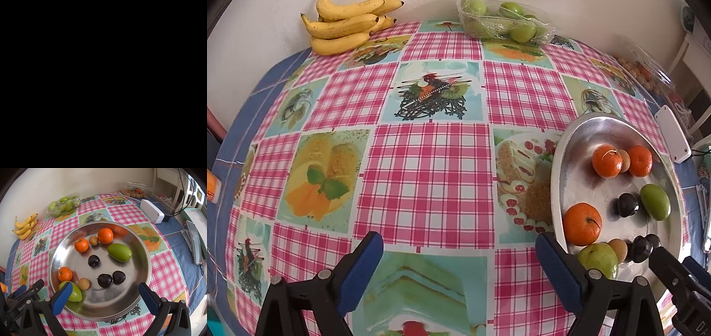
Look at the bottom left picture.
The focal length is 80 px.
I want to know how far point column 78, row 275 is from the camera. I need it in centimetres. 18.1
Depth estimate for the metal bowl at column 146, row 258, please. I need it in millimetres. 146
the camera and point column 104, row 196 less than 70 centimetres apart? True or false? True
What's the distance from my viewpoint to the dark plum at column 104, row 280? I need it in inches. 5.7
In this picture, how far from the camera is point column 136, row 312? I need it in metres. 0.131
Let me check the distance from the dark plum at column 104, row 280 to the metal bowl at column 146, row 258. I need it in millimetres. 94
